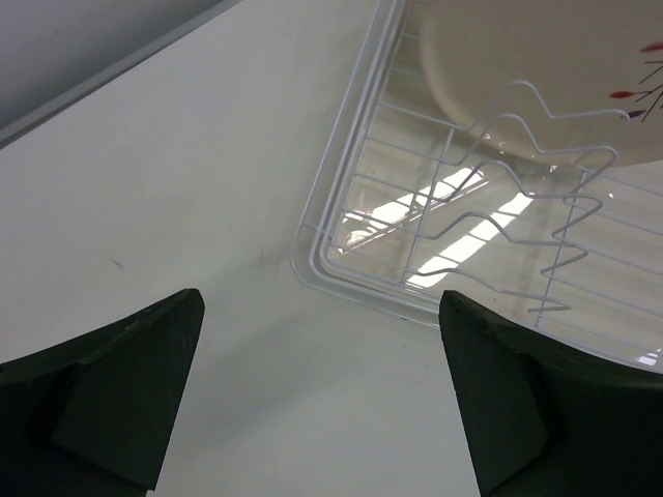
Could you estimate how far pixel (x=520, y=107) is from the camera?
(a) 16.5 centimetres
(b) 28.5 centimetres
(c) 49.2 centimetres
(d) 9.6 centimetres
b

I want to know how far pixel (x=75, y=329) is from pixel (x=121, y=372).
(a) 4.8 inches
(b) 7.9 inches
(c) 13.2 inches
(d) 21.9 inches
c

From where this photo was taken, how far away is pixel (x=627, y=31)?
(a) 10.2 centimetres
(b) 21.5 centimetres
b

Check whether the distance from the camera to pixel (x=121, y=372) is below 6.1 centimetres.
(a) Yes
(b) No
b

